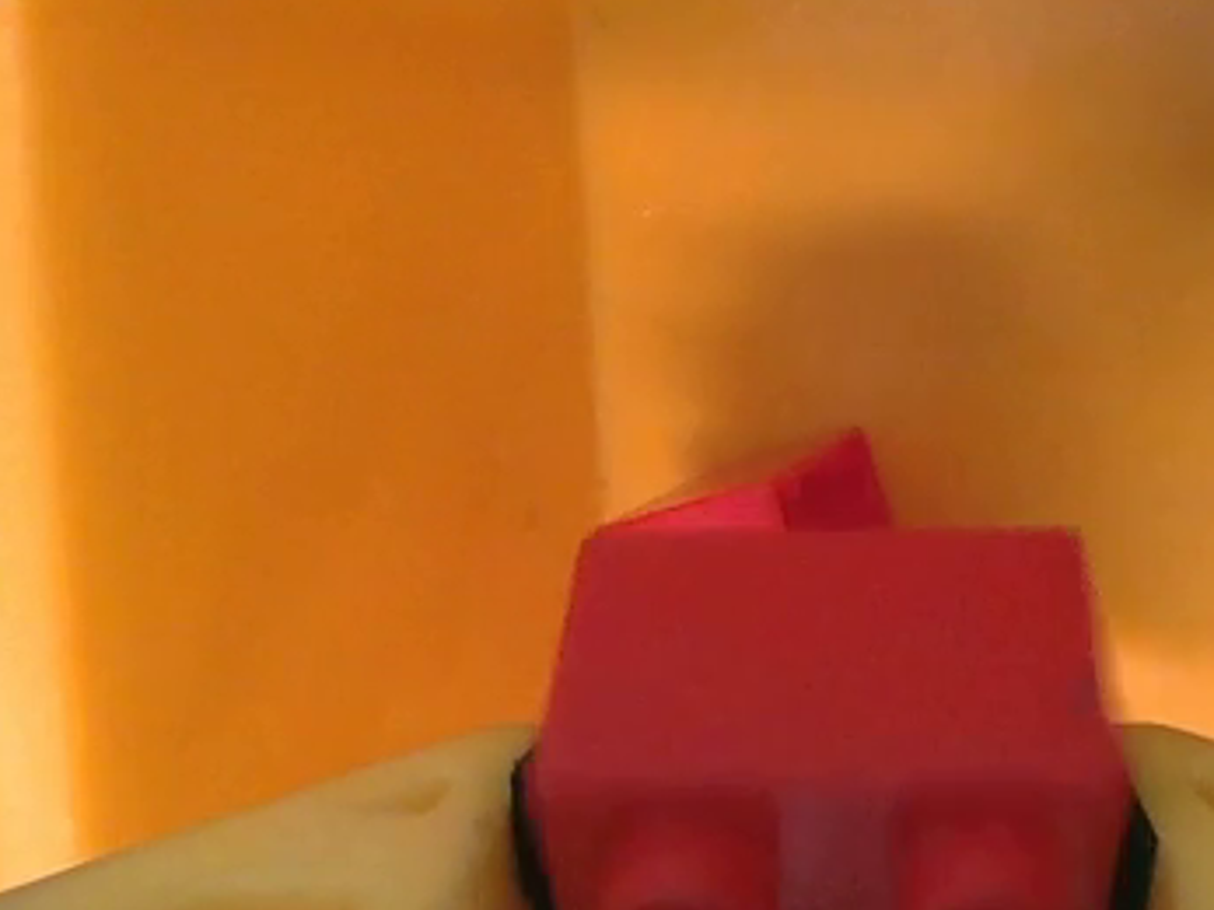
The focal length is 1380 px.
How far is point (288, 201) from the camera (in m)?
0.116
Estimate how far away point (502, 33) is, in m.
0.146
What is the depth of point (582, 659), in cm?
8.0
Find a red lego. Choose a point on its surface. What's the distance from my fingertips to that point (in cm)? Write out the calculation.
Where the fingertips would meet: pixel (825, 794), depth ≈ 9.3 cm
Red lego: pixel (827, 775), depth ≈ 7.2 cm
Ahead = object depth - fingertip depth = 7.2 - 9.3 = -2.1 cm
Right of the fingertips ≈ 0.0 cm
Down from the fingertips ≈ -0.9 cm
Total distance = sqrt(ahead^2 + right^2 + down^2) = sqrt((-2.1)^2 + 0.0^2 + (-0.9)^2) = 2.3 cm
